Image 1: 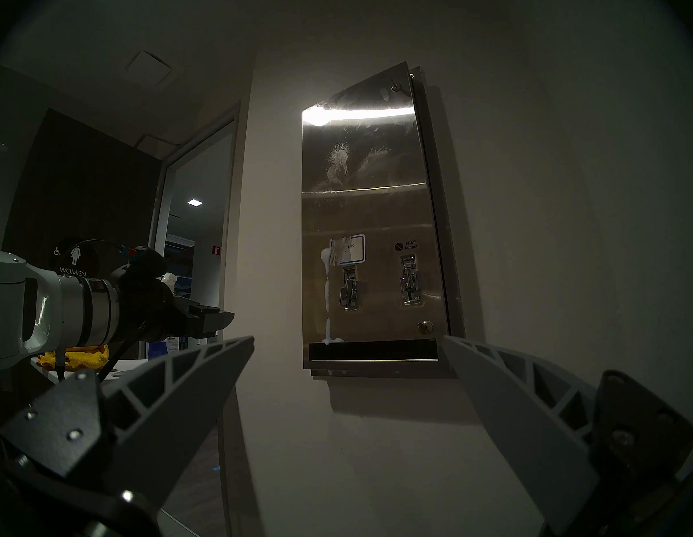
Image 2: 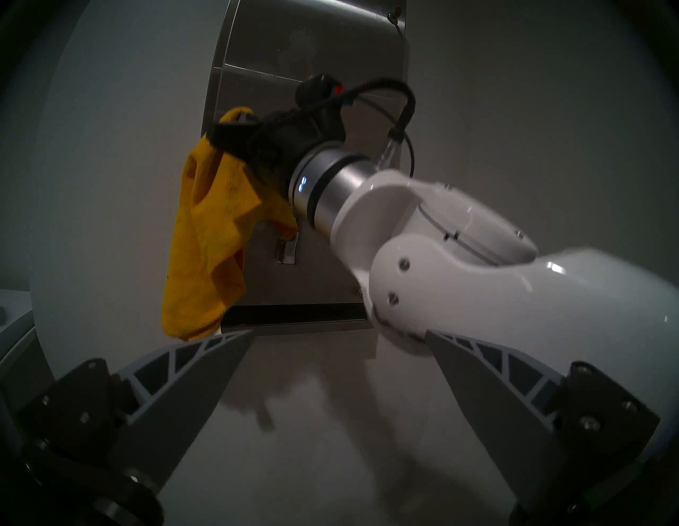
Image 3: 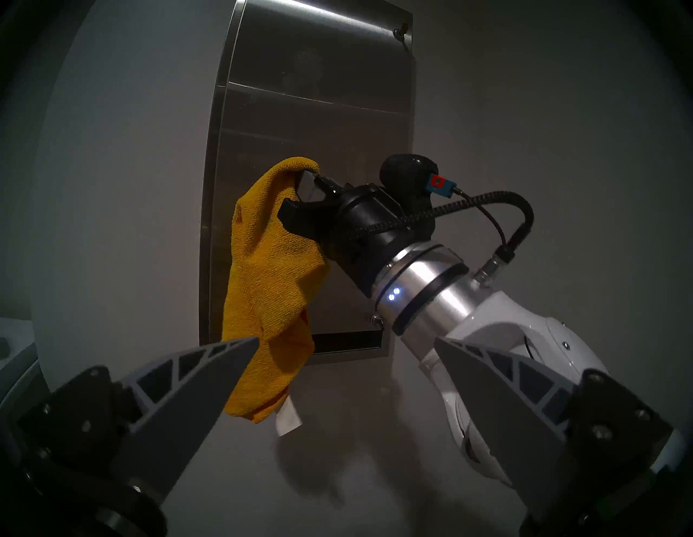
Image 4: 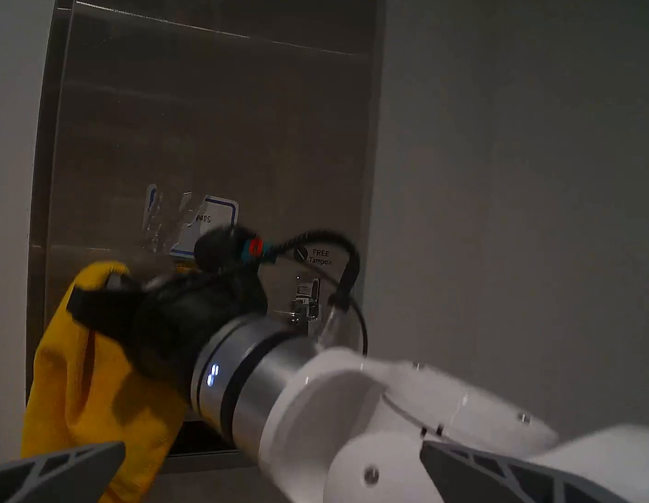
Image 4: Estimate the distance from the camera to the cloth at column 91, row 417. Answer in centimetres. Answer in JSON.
{"value_cm": 25.9}

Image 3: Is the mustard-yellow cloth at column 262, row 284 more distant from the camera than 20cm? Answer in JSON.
{"value": true}

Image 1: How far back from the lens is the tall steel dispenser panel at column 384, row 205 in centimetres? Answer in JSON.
{"value_cm": 56.0}

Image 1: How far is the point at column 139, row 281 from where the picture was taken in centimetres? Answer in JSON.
{"value_cm": 30.4}

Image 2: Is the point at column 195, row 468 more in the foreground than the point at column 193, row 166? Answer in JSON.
{"value": false}

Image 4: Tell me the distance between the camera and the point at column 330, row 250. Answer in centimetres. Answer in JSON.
{"value_cm": 46.5}

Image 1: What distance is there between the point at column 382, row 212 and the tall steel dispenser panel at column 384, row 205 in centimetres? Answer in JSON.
{"value_cm": 1.5}

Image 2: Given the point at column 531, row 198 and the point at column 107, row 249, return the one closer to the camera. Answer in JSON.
{"value": "point at column 107, row 249"}

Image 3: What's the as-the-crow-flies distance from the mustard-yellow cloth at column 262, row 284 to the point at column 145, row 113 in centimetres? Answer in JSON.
{"value_cm": 34.0}

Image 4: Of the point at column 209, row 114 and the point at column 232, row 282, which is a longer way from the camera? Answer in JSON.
{"value": "point at column 209, row 114"}

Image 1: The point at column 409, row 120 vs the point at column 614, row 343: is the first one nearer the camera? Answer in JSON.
{"value": false}

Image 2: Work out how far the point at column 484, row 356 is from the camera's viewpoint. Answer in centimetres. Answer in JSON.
{"value_cm": 8.2}

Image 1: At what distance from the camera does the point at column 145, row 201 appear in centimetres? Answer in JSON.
{"value_cm": 182.7}

